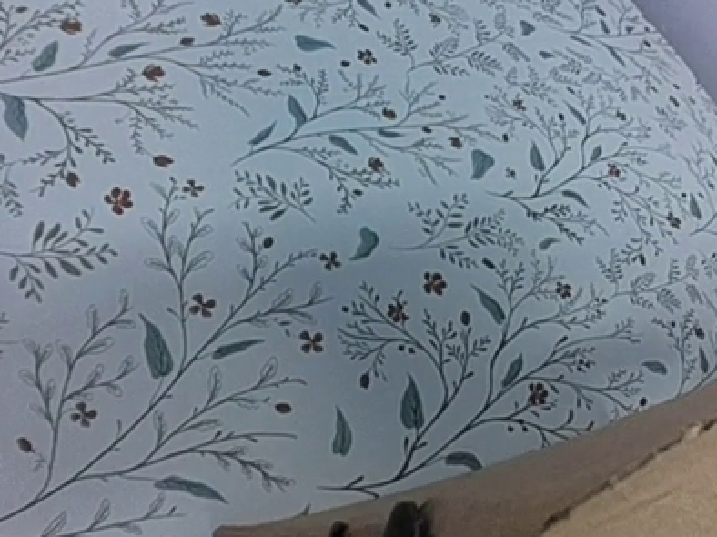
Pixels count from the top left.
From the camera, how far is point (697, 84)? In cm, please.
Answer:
69.4
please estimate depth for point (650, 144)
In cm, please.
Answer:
56.8
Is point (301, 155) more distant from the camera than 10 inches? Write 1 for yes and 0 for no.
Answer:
1
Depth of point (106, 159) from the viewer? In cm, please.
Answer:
34.7
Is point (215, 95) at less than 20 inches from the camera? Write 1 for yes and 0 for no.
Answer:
1
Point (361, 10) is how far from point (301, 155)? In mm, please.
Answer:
183
